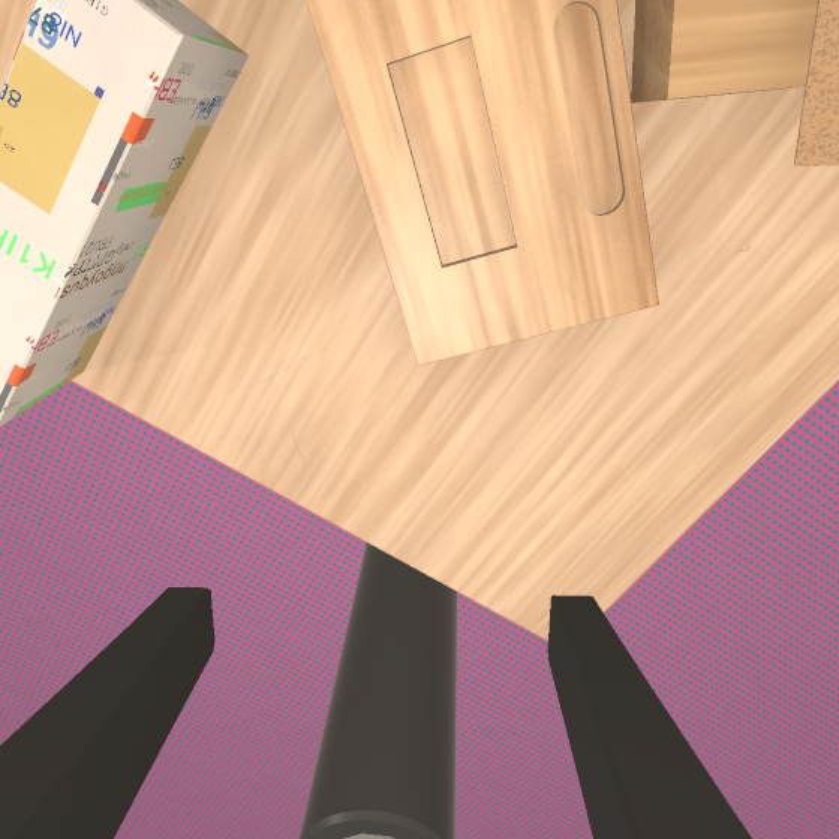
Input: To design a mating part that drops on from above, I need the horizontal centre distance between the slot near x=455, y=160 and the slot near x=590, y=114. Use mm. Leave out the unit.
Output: 43
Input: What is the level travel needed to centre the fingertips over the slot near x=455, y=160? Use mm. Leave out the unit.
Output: 73
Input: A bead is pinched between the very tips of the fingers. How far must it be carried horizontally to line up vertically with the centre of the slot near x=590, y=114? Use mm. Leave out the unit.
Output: 100
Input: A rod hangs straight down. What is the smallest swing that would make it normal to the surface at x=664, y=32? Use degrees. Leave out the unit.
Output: 90
